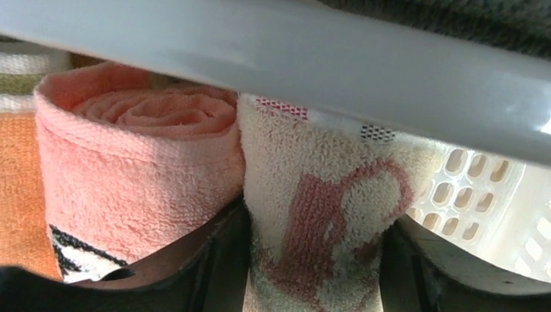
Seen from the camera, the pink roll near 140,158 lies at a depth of 105 mm.
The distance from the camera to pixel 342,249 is 105 mm.
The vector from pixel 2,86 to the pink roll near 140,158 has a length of 48 mm.
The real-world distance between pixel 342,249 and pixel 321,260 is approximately 7 mm.
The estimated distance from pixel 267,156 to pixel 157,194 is 34 mm.
